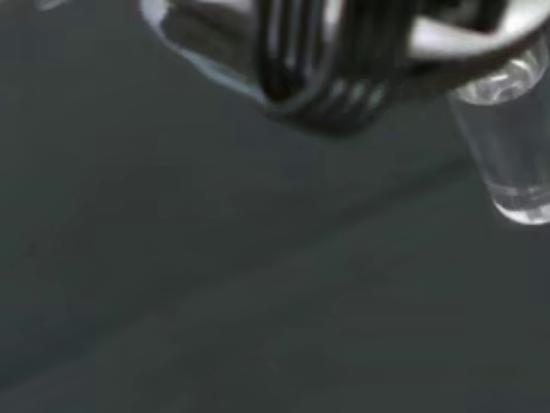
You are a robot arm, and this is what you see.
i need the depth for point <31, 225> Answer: Relative to the camera, point <31, 225> sits at a depth of 59.8 cm.
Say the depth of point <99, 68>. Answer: The photo places point <99, 68> at a depth of 67.8 cm.
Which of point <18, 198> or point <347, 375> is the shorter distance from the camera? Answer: Checking point <18, 198> against point <347, 375>, the one with less depth is point <347, 375>.
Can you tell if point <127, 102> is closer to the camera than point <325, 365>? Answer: Nope
